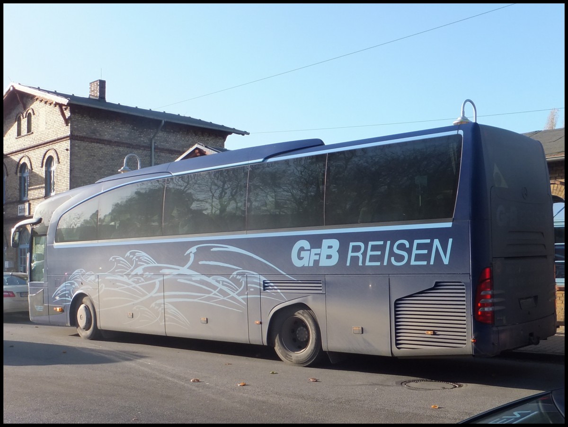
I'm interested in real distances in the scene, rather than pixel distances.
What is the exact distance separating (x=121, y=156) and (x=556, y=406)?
92.7 feet

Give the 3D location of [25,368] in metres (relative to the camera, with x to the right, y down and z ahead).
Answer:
(-4.12, 2.47, 9.62)

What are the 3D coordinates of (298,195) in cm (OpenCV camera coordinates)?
(24, -29, 984)

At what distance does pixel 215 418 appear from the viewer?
632 cm

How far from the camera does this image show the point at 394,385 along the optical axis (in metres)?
8.16

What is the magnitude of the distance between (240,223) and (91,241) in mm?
4889

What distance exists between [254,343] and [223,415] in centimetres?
400

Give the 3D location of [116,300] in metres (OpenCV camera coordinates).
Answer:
(-3.70, 1.94, 13.31)

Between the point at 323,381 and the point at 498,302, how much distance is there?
103 inches

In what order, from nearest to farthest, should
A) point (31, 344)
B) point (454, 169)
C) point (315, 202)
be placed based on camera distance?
point (454, 169) → point (315, 202) → point (31, 344)

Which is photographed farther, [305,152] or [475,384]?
[305,152]

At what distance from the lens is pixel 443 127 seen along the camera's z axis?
27.5ft

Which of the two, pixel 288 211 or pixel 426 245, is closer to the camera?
pixel 426 245

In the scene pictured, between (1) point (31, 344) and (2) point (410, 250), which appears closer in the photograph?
(2) point (410, 250)

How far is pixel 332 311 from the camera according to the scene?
9.32m

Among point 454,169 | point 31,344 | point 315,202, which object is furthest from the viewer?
point 31,344

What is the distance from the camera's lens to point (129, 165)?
98.9ft

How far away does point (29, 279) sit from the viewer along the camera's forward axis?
52.3 ft

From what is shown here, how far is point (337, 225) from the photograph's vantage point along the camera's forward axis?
9281 mm

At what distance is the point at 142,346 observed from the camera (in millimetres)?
12891

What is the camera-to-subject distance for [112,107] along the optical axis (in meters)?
29.0

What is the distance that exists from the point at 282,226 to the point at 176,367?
2.89 m

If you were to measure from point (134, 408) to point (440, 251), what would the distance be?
4341 millimetres
